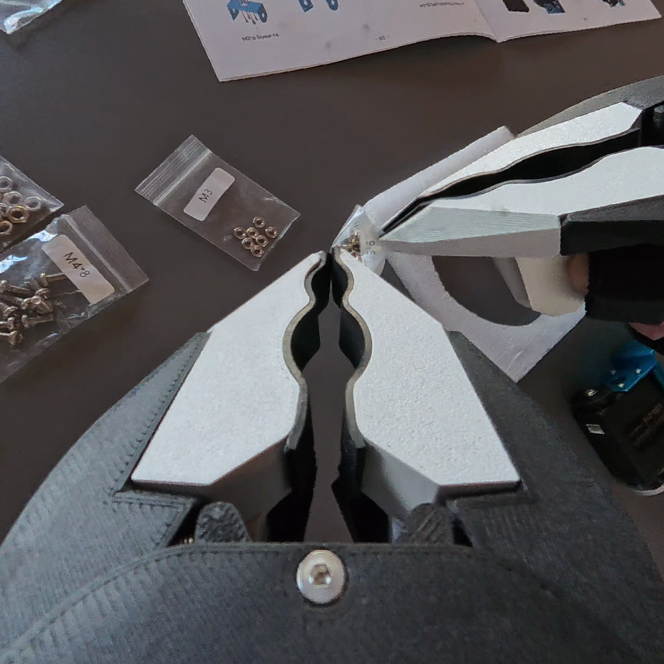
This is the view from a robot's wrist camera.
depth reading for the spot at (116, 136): 182 millimeters
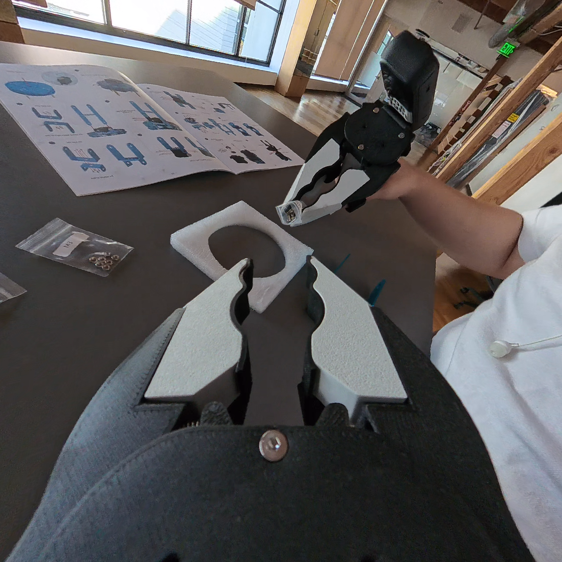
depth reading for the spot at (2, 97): 279 millimeters
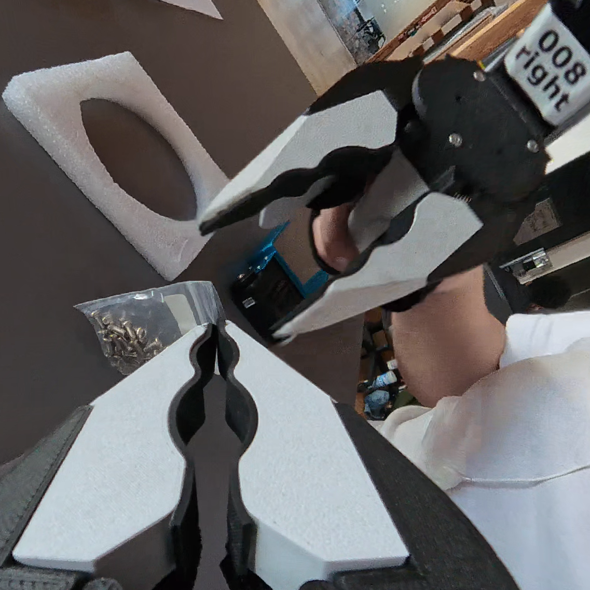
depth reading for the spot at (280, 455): 79 millimeters
